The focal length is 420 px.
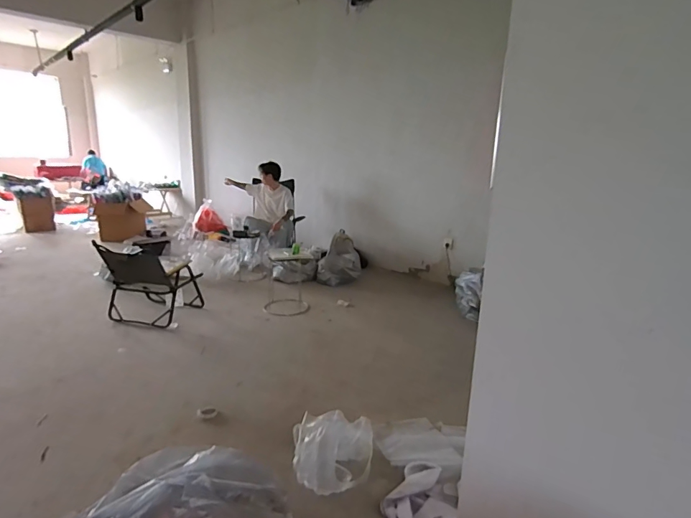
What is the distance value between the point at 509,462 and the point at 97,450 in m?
1.69

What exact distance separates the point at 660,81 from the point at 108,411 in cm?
240.3

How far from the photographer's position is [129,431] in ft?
6.29

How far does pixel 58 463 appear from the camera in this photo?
176.2cm

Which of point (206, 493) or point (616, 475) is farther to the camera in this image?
point (206, 493)

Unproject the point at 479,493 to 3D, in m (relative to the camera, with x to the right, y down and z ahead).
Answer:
(0.333, 0.583, 1.050)

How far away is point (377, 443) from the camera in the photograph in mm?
1918

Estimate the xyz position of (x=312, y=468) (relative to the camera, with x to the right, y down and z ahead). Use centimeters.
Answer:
(-12.1, 77.8, 156.5)

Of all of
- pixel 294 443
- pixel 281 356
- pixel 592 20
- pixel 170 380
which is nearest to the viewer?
pixel 592 20

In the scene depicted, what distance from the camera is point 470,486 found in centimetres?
105.0

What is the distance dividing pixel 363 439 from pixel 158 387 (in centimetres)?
122.5

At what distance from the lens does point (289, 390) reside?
231.5 centimetres

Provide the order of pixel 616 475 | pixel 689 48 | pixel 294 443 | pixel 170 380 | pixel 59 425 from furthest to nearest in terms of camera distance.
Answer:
1. pixel 170 380
2. pixel 59 425
3. pixel 294 443
4. pixel 616 475
5. pixel 689 48

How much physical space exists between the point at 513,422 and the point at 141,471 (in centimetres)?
121.3

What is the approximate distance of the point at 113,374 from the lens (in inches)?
94.94

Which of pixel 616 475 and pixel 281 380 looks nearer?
pixel 616 475

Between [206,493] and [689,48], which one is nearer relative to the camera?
[689,48]

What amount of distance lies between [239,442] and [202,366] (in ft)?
2.59

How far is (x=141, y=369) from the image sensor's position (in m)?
2.47

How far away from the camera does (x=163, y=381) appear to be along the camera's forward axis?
2.34 m

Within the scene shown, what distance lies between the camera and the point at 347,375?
2.57 m

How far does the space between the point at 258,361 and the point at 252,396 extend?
1.292 feet

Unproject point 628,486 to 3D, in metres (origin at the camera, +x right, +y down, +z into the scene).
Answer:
(0.569, 0.458, 0.849)
